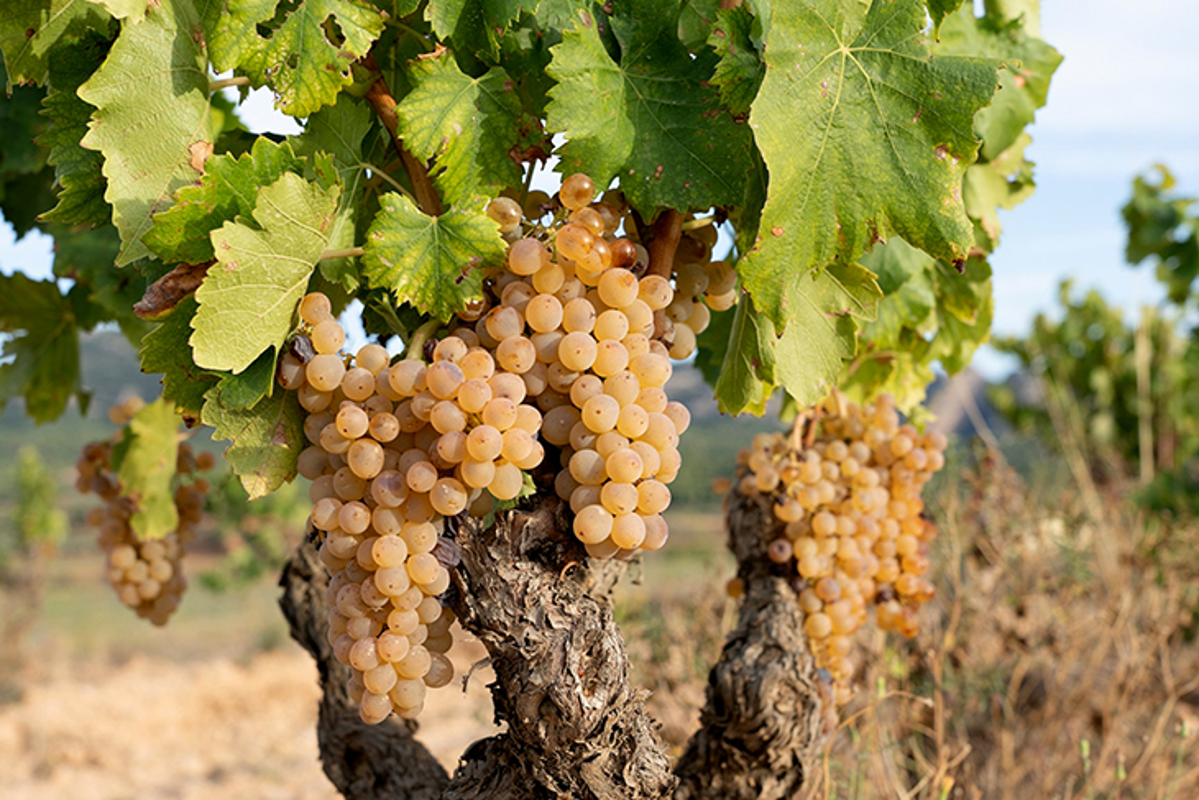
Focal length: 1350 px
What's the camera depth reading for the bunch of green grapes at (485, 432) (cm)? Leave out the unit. 56.5
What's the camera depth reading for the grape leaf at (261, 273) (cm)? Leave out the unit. 56.6
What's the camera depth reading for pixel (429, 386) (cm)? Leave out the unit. 57.3
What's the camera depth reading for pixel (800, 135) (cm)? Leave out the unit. 56.6
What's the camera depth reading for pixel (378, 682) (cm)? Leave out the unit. 58.7
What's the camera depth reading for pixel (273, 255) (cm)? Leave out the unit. 56.8
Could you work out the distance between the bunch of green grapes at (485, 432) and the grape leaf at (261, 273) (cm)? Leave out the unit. 11.5
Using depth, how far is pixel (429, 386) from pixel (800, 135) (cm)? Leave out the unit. 18.9
